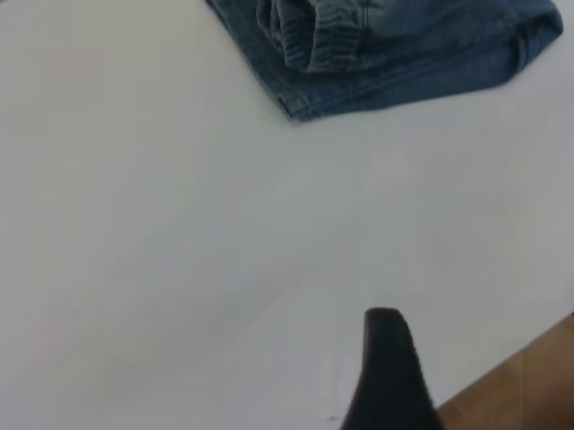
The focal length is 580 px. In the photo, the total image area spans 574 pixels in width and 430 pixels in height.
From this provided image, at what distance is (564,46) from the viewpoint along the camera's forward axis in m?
0.550

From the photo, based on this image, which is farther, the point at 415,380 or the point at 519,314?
the point at 519,314

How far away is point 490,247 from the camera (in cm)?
47.3

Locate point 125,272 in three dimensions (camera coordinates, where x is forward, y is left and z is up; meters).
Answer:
(0.490, 0.135, -0.049)

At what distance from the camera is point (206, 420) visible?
0.433 meters

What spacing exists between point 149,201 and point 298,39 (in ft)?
0.643

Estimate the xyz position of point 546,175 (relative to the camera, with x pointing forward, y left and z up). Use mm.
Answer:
(496, -221, 34)

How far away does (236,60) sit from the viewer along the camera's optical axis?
1.892 feet

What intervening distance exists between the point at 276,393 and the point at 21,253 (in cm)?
25.2

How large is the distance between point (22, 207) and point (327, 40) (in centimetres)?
30.6

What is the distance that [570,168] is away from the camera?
0.497 meters

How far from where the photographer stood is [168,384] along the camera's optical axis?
1.465ft

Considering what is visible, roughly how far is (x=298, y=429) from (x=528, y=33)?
393 mm

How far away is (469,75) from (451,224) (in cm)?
14.5

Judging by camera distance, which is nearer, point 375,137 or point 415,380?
point 415,380

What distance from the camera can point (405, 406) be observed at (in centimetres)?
8.7

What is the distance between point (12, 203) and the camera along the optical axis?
0.529m

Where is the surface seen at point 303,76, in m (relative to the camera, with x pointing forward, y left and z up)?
(0.547, -0.015, 0.130)

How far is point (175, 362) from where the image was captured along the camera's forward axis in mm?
454

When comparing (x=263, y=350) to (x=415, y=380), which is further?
(x=263, y=350)
